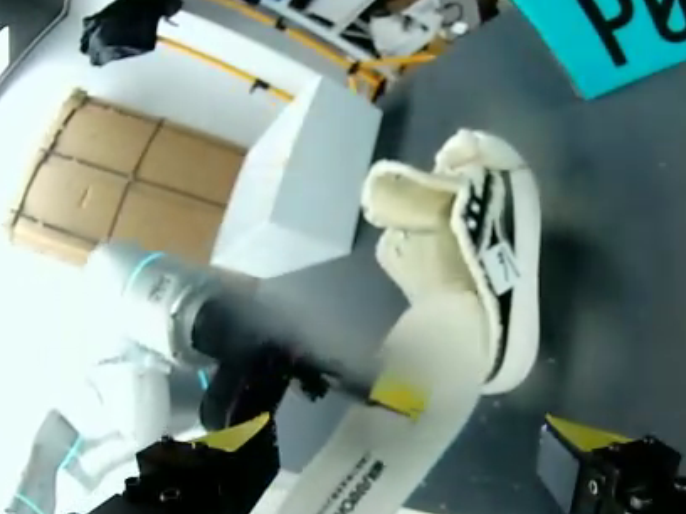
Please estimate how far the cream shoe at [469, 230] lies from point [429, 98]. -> ~37cm
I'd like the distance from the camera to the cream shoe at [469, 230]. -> ~24cm
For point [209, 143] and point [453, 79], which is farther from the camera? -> point [209, 143]
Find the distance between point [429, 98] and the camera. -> ~52cm
